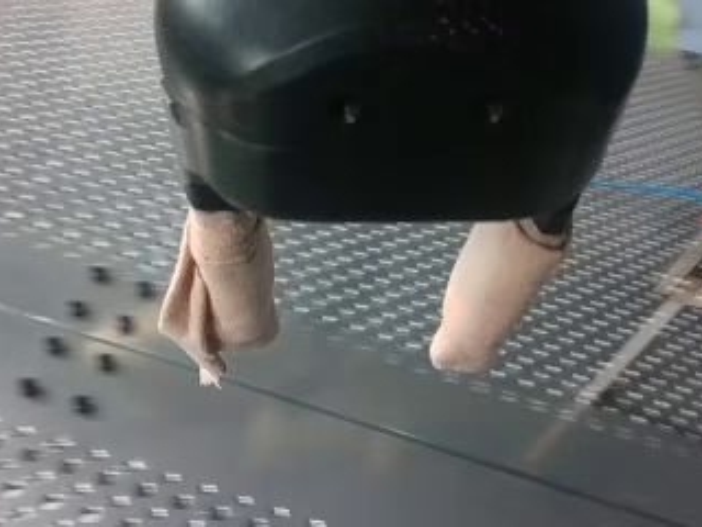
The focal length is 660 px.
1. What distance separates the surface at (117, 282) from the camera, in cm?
~42.5 cm
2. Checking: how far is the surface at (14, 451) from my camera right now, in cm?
~33.6 cm
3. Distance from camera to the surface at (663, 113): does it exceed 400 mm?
Yes
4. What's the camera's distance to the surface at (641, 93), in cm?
~80.7 cm
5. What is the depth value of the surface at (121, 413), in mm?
~365 mm
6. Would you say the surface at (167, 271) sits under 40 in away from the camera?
Yes
